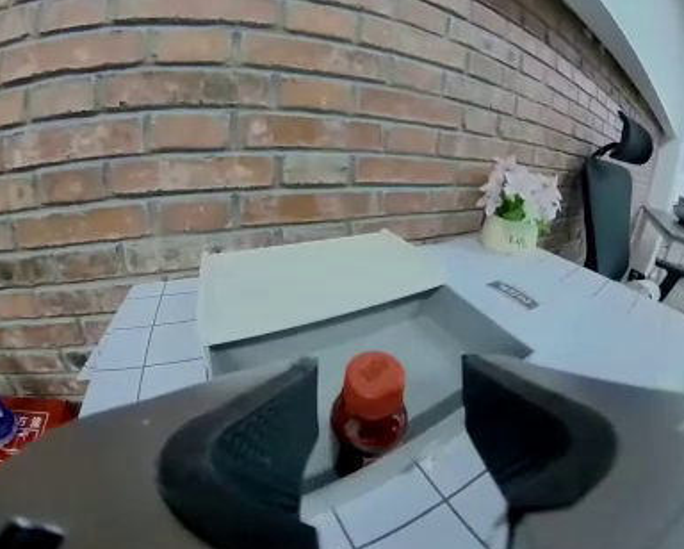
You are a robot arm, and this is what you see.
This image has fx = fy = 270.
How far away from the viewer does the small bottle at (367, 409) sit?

12.6 cm

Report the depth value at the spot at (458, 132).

46.0 cm

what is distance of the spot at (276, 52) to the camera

30.0 cm

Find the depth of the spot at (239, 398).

7.3 cm

